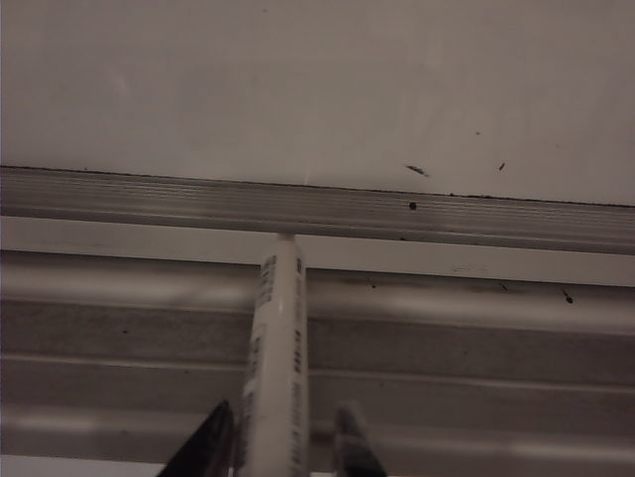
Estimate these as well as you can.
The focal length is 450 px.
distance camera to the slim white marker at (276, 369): 10.6 cm
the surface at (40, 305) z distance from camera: 15.0 cm
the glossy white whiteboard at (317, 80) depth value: 12.9 cm
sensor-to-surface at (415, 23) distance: 12.0 cm
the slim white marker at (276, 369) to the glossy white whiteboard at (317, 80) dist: 7.9 cm
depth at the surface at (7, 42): 12.5 cm
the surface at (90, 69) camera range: 12.9 cm
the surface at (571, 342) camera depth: 14.8 cm
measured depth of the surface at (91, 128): 14.0 cm
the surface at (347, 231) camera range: 15.4 cm
